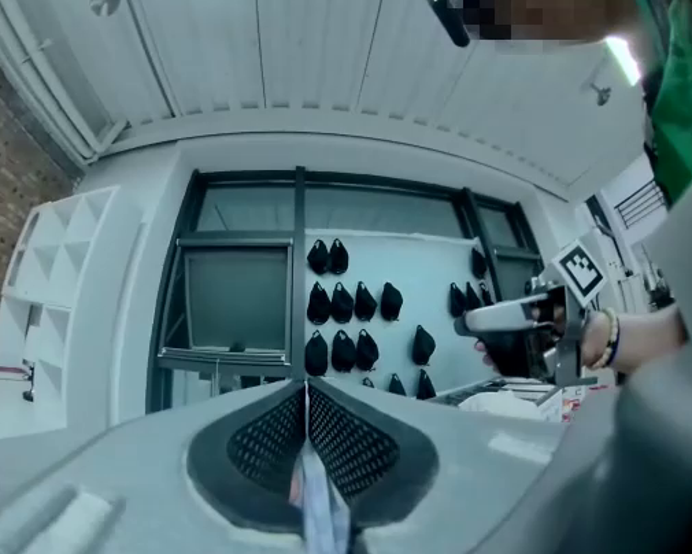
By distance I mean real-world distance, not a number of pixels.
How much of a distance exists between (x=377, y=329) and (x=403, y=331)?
197mm

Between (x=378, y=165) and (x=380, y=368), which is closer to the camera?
(x=380, y=368)

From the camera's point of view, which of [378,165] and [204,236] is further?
[378,165]

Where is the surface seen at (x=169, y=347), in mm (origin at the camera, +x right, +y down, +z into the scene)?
(-1088, 459, 982)

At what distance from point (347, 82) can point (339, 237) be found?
3.990 ft

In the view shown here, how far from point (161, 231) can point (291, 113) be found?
1.34 m

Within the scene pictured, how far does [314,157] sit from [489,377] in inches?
90.91

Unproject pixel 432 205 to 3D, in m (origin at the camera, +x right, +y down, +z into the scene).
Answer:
(0.908, -0.735, 2.077)

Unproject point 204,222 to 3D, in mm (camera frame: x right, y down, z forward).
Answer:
(-1190, -472, 1490)

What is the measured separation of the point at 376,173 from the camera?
181.1cm

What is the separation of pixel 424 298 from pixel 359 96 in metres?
1.66

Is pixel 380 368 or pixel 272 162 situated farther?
pixel 272 162

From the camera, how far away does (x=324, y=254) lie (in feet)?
4.67

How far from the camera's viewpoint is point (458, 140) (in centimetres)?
174.3

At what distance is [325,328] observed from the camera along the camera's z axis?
1338 millimetres

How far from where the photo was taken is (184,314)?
125.4 centimetres

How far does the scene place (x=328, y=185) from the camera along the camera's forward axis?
1820 millimetres

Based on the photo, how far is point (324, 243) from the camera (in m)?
1.50

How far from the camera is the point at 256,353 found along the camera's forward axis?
115.9 centimetres

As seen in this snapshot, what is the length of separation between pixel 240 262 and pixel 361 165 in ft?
4.25

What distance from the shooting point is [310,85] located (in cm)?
122.1
